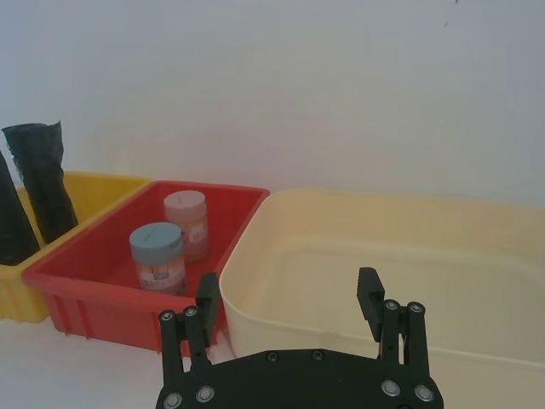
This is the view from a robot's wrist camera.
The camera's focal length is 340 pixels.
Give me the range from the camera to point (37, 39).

Approximately 0.514 m.

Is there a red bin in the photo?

Yes, there is a red bin.

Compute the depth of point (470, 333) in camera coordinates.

That's 0.321 m.

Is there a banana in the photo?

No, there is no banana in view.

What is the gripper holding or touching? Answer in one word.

Nothing

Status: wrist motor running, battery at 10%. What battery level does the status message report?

The status message reports a battery level of 10%.

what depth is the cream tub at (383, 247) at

The depth is 0.445 m.

